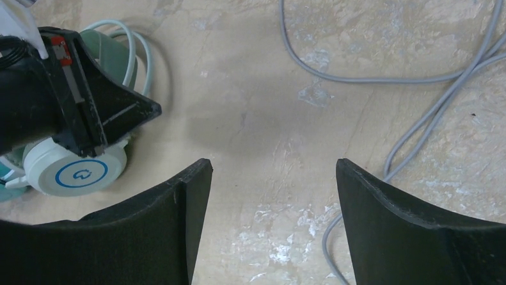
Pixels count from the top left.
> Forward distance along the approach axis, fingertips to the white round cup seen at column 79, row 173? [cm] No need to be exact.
The white round cup seen at column 79, row 173 is 8 cm ahead.
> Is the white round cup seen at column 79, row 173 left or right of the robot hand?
It's left for the white round cup seen at column 79, row 173.
